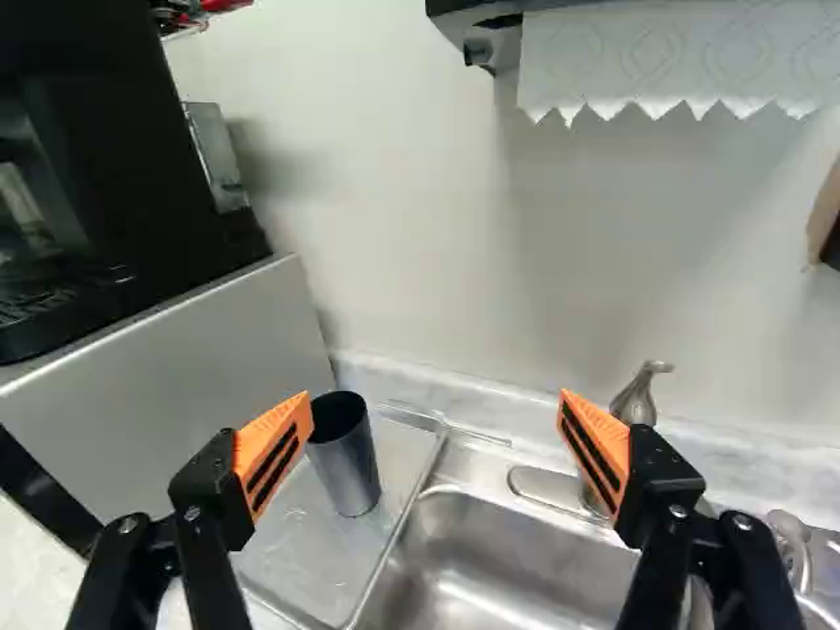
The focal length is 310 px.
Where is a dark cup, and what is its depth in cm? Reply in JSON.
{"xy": [344, 458], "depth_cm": 37.9}
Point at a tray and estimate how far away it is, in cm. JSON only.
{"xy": [309, 558], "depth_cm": 40.7}
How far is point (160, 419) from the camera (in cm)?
33.4
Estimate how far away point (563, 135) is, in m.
0.34
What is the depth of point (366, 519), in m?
0.45
